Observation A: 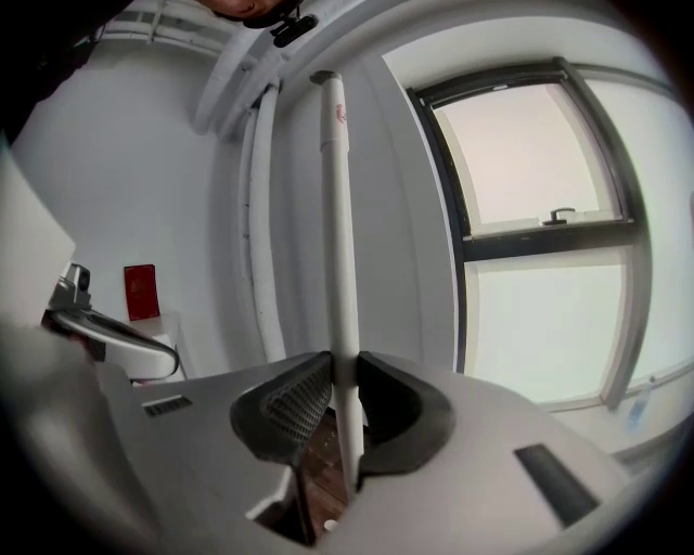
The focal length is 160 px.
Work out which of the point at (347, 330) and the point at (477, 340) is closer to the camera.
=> point at (347, 330)
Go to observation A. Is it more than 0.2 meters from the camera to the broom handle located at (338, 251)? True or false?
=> false
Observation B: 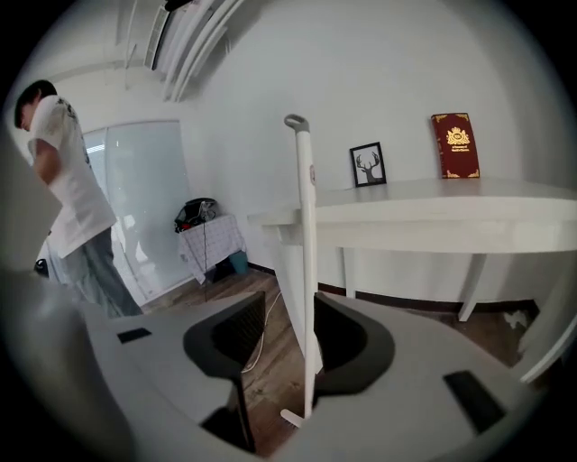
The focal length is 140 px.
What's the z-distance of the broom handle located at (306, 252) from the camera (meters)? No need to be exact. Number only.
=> 0.17
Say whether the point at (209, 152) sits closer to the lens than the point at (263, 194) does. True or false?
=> false
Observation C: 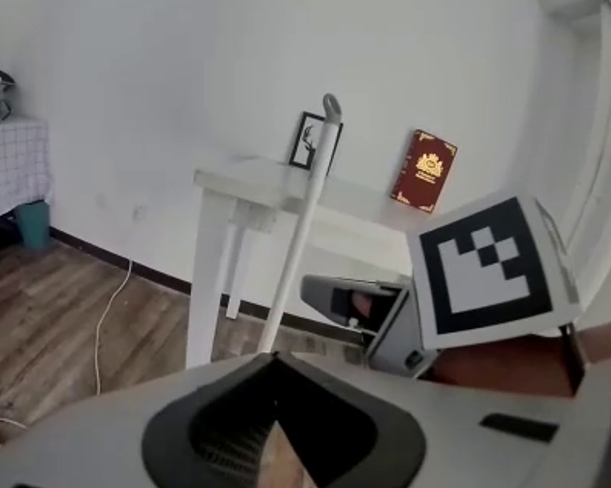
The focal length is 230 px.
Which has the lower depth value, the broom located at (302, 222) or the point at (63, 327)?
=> broom located at (302, 222)
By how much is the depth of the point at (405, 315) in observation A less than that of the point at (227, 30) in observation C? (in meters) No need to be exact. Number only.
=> 0.15
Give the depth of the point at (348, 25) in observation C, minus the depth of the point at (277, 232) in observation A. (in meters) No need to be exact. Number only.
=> -0.30
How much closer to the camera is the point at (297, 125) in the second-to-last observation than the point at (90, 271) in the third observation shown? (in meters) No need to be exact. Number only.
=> 0.74
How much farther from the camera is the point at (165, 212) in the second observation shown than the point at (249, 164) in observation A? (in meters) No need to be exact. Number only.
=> 0.77
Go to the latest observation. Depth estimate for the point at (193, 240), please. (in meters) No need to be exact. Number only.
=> 0.95
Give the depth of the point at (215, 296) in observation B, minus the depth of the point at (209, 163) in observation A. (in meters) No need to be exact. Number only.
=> 0.41
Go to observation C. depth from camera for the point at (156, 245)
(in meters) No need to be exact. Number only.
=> 0.95
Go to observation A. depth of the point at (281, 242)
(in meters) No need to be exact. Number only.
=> 0.91
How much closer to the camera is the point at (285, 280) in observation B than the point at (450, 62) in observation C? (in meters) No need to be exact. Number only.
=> 0.36
